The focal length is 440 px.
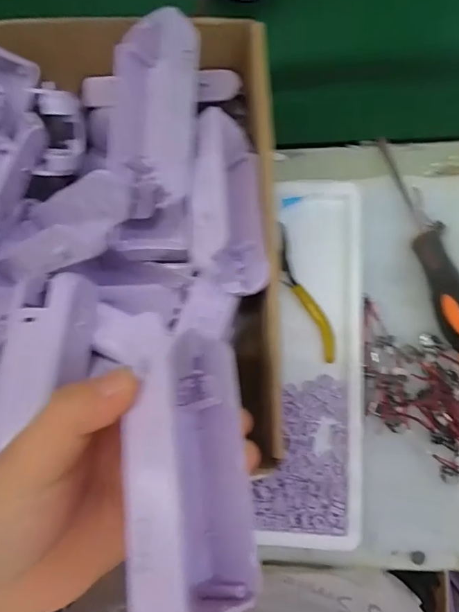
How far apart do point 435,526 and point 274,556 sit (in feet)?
0.39

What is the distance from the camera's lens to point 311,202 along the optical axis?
14.18 inches

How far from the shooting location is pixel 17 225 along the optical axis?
29.8 cm

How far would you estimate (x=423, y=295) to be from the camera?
1.164 ft

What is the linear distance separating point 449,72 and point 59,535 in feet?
2.07

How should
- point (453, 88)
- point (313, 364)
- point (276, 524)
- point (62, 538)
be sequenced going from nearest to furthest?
1. point (62, 538)
2. point (276, 524)
3. point (313, 364)
4. point (453, 88)

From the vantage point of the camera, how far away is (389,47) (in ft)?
1.88

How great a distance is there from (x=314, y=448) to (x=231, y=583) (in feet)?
0.57

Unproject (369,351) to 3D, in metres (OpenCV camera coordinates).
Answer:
(0.107, 0.036, 0.338)

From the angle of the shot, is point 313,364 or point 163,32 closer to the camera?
point 163,32

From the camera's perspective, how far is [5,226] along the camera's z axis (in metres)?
0.28

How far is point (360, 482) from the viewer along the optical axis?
299 millimetres

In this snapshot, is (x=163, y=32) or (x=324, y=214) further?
(x=324, y=214)

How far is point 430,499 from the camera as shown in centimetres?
31.5

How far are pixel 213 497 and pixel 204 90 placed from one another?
25.8 centimetres

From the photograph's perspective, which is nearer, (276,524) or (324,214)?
(276,524)

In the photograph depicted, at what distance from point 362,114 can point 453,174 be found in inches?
10.06

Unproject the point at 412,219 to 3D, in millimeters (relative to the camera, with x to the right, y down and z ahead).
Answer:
(146, -67, 365)

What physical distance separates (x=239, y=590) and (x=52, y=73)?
1.092 ft

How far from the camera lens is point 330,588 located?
265 millimetres

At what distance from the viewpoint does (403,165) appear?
0.39 meters

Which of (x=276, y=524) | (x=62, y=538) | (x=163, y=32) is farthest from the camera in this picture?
(x=276, y=524)

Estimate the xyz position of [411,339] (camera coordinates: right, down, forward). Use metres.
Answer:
(0.143, 0.028, 0.349)
